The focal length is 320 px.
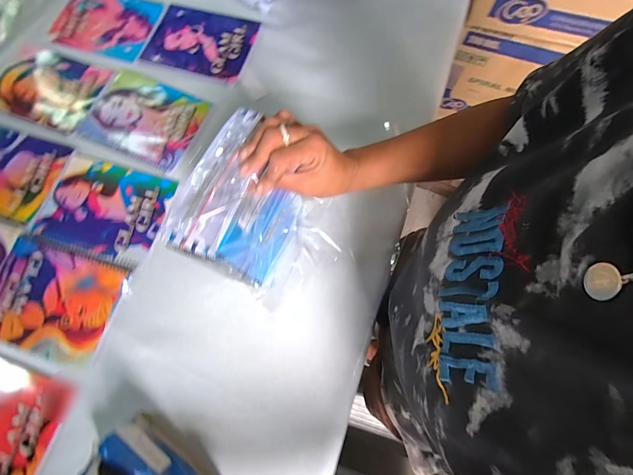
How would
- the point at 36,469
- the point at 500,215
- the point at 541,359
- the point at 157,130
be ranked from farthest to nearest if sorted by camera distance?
1. the point at 157,130
2. the point at 36,469
3. the point at 500,215
4. the point at 541,359

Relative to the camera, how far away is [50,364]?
0.435m

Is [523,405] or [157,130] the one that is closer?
[523,405]

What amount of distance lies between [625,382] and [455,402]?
0.336ft

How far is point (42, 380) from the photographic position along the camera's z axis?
430 mm

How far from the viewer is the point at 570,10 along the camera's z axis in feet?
1.831

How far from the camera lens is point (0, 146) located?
534mm

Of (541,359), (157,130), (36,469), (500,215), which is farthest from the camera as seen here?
(157,130)

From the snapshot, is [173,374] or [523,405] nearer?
[523,405]

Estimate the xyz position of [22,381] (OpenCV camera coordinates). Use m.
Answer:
(-0.408, 0.199, 0.430)

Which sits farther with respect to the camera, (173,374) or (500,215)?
(173,374)

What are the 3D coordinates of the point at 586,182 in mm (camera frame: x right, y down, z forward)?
(145, -30, 173)

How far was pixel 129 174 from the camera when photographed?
52.1 centimetres

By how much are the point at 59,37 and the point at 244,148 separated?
0.596 metres

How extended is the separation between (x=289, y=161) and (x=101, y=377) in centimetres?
40.6

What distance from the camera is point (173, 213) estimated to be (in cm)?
29.6

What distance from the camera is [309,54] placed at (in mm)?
589

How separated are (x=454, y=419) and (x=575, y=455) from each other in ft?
0.247

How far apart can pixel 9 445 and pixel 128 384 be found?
164 mm

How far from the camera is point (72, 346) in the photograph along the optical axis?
441 millimetres

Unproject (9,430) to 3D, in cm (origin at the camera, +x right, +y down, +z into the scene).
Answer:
(-41.0, 25.7, 41.4)

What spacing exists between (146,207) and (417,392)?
46.4 cm

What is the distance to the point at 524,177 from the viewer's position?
22.4 centimetres
